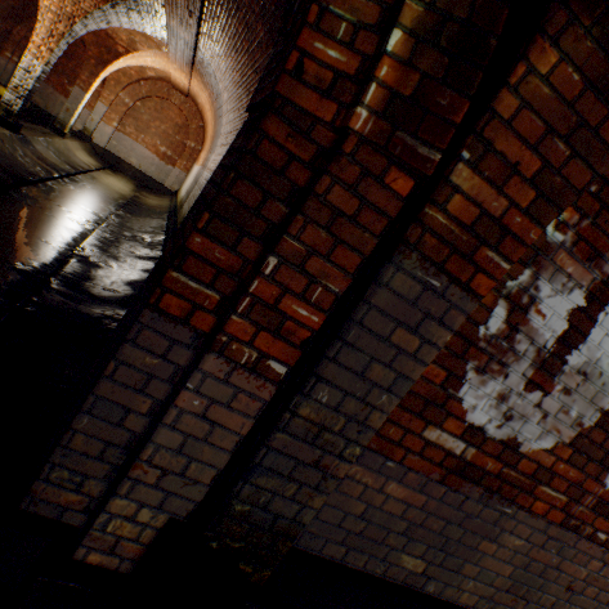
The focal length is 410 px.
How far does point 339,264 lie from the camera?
1701mm

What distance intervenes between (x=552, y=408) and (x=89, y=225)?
27.9 ft

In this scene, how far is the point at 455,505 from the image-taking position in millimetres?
2542

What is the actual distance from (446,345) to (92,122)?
20.4m

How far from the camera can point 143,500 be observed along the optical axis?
1816 millimetres

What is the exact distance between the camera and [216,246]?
1.68 metres

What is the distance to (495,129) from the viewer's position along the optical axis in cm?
153

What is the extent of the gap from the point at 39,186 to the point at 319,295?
9.36 m

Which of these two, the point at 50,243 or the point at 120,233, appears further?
the point at 120,233

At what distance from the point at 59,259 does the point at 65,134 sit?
10.6 m

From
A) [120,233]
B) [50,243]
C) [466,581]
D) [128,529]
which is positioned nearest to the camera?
[128,529]

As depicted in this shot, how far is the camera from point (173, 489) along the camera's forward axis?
1841 millimetres

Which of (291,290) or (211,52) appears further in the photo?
(211,52)

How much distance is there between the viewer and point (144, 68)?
53.7 ft

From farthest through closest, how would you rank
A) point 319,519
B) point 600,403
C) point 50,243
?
point 50,243, point 600,403, point 319,519

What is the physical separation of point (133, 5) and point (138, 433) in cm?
1057

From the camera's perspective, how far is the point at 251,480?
6.03 feet

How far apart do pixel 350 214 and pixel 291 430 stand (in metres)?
0.94

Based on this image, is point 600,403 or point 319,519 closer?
point 319,519

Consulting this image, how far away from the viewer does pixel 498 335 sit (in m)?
2.21

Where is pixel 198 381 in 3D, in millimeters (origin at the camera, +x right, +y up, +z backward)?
(-441, -310, -1699)

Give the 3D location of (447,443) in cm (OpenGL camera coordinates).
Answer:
(75, -73, -236)

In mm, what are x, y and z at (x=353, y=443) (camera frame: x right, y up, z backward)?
(204, -605, -1925)
